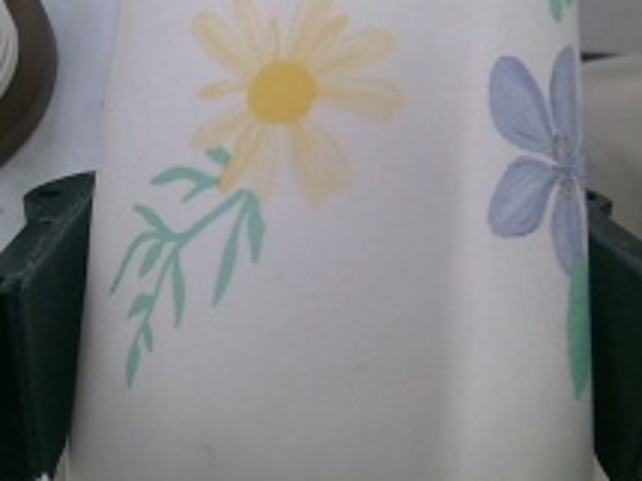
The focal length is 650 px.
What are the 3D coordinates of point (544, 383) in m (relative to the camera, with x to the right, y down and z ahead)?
(0.024, 0.015, 0.073)

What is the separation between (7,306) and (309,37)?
0.04m

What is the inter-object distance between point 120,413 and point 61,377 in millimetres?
12

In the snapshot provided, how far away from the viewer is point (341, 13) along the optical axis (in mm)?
68

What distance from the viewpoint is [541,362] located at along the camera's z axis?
73mm

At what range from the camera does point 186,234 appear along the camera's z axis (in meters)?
0.07

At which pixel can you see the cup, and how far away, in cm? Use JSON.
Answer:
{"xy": [321, 222], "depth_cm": 6.9}

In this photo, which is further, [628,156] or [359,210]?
[628,156]

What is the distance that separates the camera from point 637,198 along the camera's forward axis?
39.8 cm

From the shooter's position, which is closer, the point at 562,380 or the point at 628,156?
the point at 562,380

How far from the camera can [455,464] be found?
7.0cm

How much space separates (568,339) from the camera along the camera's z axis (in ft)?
0.25

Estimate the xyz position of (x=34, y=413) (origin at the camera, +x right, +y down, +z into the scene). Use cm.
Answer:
(-3.4, 2.1, 7.4)

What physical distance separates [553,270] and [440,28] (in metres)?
0.03

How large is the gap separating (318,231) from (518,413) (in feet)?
0.09

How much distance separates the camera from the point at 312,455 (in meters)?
0.07

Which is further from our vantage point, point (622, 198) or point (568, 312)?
point (622, 198)

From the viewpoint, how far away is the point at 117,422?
73 mm
